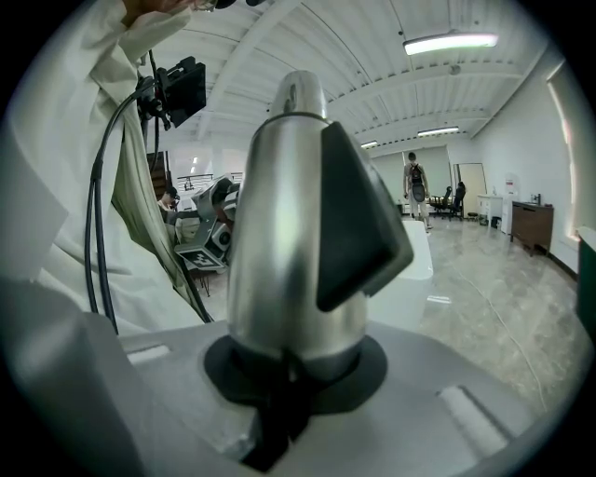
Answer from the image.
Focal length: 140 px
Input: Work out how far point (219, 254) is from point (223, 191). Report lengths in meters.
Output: 0.114
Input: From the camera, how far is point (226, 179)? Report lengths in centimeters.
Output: 21.1
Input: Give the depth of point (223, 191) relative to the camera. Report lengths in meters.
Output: 0.216
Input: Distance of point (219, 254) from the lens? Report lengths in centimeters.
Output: 17.0
